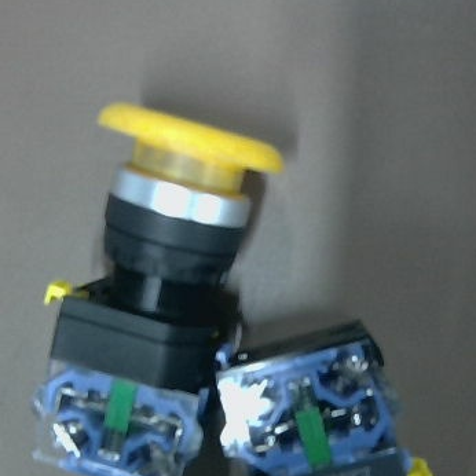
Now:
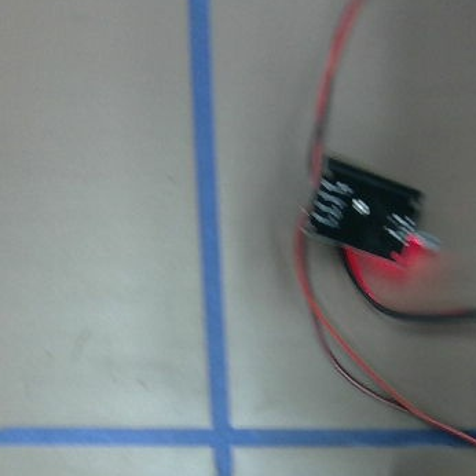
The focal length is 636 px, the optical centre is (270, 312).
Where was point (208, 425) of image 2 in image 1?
out of view
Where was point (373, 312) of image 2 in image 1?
out of view
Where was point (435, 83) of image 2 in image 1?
out of view
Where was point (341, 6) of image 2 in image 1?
out of view
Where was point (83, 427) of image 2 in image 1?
out of view
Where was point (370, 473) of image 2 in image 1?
out of view
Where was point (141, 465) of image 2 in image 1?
out of view
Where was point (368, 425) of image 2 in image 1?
out of view
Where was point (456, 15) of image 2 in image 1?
out of view
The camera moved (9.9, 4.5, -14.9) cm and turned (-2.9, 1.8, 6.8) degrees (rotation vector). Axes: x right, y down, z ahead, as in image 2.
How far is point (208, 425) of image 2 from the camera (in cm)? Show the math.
Match in image 1: out of view, so can't triangulate
Depth by eye ~ 34.8 cm
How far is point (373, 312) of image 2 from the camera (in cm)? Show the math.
Match in image 1: out of view, so can't triangulate
Depth by eye ~ 33.0 cm
